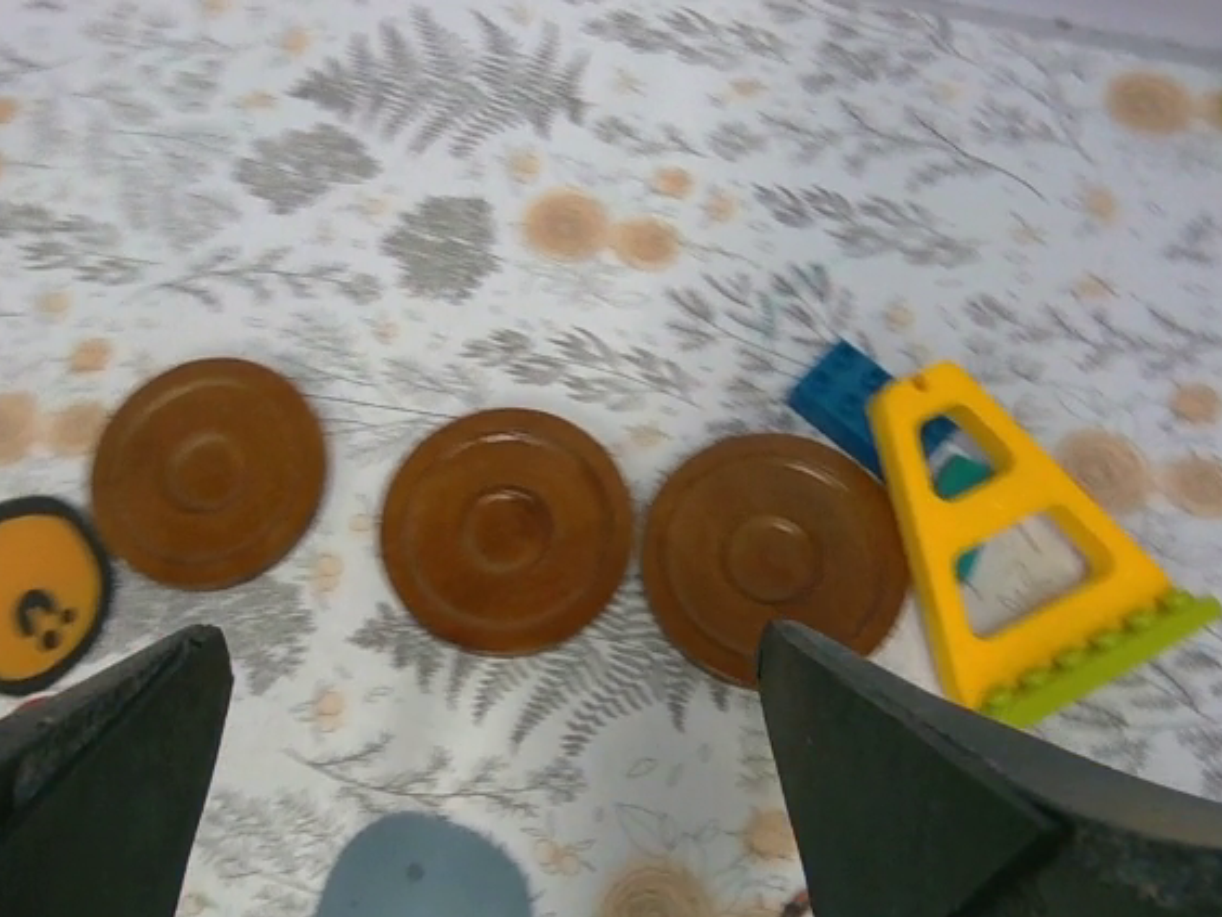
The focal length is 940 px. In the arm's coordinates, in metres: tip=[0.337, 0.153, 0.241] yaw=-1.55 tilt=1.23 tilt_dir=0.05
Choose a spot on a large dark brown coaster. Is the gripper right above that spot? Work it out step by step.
Large dark brown coaster: pixel (510, 510)
Where the gripper would land: (549, 784)
Gap right in the image ≈ -0.014 m
Gap up in the image ≈ 0.113 m
Image right, in the arm's axes = (cos(yaw), sin(yaw)) = (cos(-1.55), sin(-1.55)) = (0.021, -1.000)
Image up, in the arm's axes = (-sin(yaw), cos(yaw)) = (1.000, 0.021)
Move = gap right · image right + gap up · image up = -0.014 · (0.021, -1.000) + 0.113 · (1.000, 0.021) = (0.113, 0.016) m
Target = tip + move = (0.337, 0.153) + (0.113, 0.016) = (0.450, 0.169) m
Length of the move = √(0.113² + 0.016²) = 0.114 m
Lined up (within 0.02 m)? 0.114 ≥ 0.02, so no
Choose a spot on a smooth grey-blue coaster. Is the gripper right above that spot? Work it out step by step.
Smooth grey-blue coaster: pixel (427, 898)
Where the gripper would land: (549, 784)
Gap right in the image ≈ -0.047 m
Gap up in the image ≈ -0.043 m
Image right, in the arm's axes = (cos(yaw), sin(yaw)) = (cos(-1.55), sin(-1.55)) = (0.021, -1.000)
Image up, in the arm's axes = (-sin(yaw), cos(yaw)) = (1.000, 0.021)
Move = gap right · image right + gap up · image up = -0.047 · (0.021, -1.000) + (-0.043) · (1.000, 0.021) = (-0.044, 0.046) m
Target = tip + move = (0.337, 0.153) + (-0.044, 0.046) = (0.293, 0.199) m
Length of the move = √((-0.044)² + 0.046²) = 0.064 m
Lined up (within 0.02 m)? 0.064 ≥ 0.02, so no
